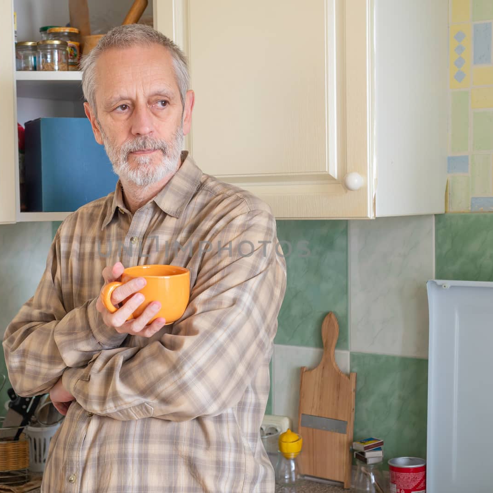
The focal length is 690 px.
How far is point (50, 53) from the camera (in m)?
1.777
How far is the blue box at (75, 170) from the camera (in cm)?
179.2
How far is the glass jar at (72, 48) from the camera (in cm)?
180.1
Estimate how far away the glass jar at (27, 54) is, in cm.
178.0
